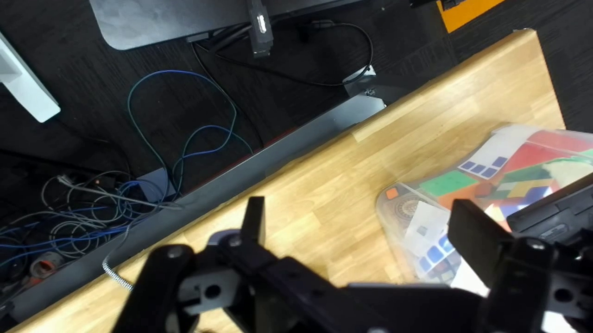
What's the depth to the point at 574,92? Reply in plain English. -> 125.7cm from the camera.
What's the depth to the point at 85,143? Reply in plain English. -> 111.0cm from the camera.
What's the depth to the point at 247,58? Reply in plain English. -> 110.1cm from the camera.
What's the depth to the point at 247,163? Reply in plain English. -> 110.7cm from the camera.
What's the depth to the point at 208,68? Reply in plain English. -> 109.7cm from the camera.
